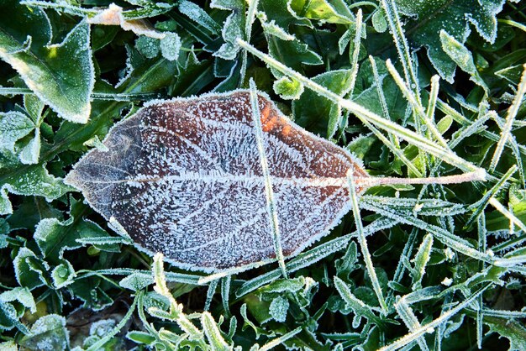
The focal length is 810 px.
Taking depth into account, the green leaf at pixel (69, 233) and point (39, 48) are 48 millimeters apart.
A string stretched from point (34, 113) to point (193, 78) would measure 40 millimeters.
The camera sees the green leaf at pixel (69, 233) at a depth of 208 millimeters.
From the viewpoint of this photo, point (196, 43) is 210 millimeters away.
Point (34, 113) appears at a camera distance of 199 millimeters.
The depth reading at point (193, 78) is 207 millimeters.
